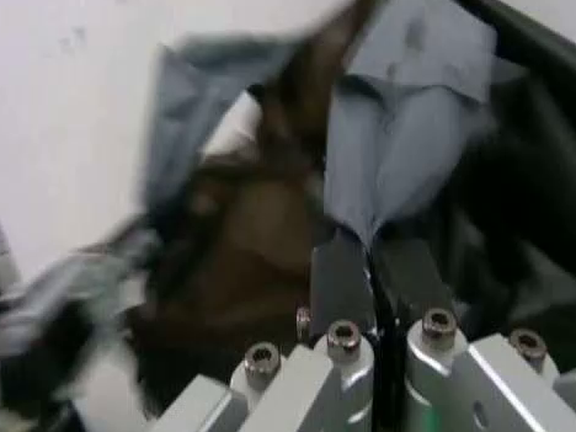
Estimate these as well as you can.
Q1. What is the distance between the camera and the point at (68,80)? Round it. Say it as you would aloud.
A1. Fifty-seven centimetres.

Q2. How far is the point at (1,229) from me, looking through this camera? Round it. Say it as you would aloud.
A2. Seventy-two centimetres.

Q3. Please compute the straight-line distance between the point at (166,188) and the point at (68,80). Round it. Say it as you would aloud.
A3. Forty centimetres.

Q4. How far is the point at (166,188) from where the picture was taken? Round it. Say it as you would aloud.
A4. Twenty-seven centimetres.

Q5. In this picture, how far from the camera is the point at (366,266)? Round it. Say it as you would aloud.
A5. Eleven centimetres.

Q6. Farther one, the point at (86,299) or the point at (129,136)?
A6. The point at (129,136).

